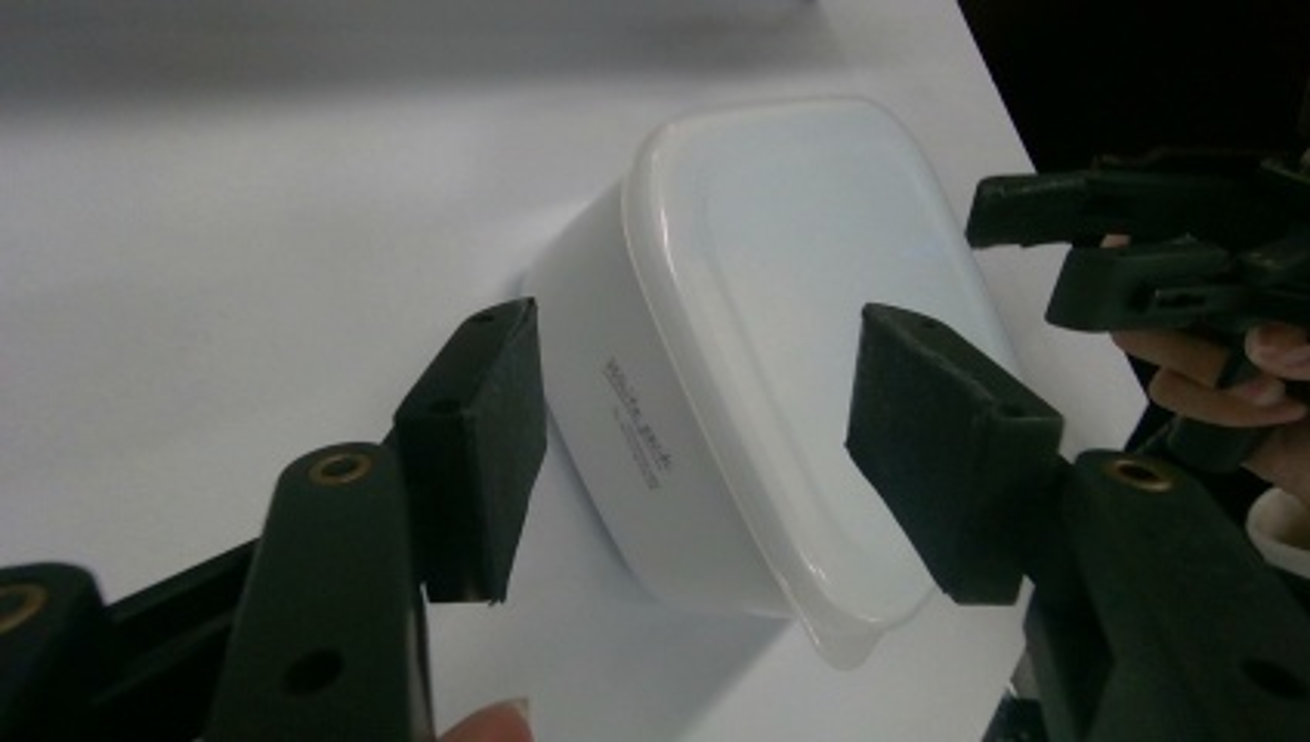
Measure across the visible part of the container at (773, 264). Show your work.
True span: about 10.5 cm
Opposite edges: (673, 121), (888, 631)
Span in pixels = sqrt((888 - 673)^2 + (631 - 121)^2) = 553 px
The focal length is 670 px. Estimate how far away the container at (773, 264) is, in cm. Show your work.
Distance = focal length * true span / span in pixels = 670 * 10.5 / 553 = 12.7 cm
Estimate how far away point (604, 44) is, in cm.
22.4
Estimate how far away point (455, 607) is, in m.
0.14
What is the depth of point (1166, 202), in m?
0.23
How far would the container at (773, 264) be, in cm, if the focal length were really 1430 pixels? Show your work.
Distance = focal length * true span / span in pixels = 1430 * 10.5 / 553 = 27.2 cm
